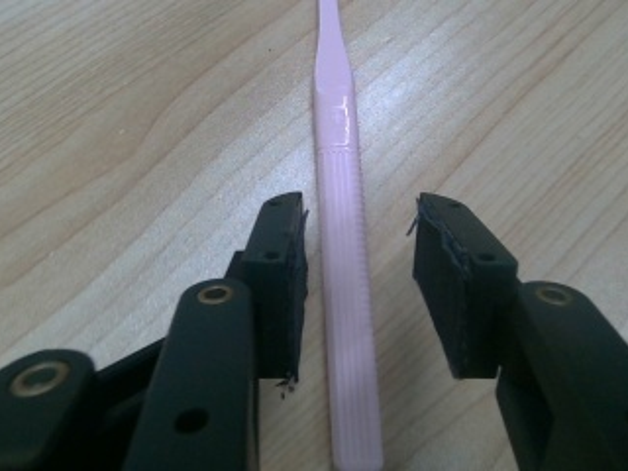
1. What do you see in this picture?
A pale pink, ribbed plastic handle, like a toothbrush's, lies on a light wood-grain surface between two black gripper jaws.
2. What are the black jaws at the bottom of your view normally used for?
They are used for gripping and holding objects.
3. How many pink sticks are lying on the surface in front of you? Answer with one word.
One
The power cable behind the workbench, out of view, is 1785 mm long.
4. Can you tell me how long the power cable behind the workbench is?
It is 1785 mm long.
5. From the camera, how far is pixel (313, 422) (inches)? Tell me briefly.
Its depth is about 4.5 inches.
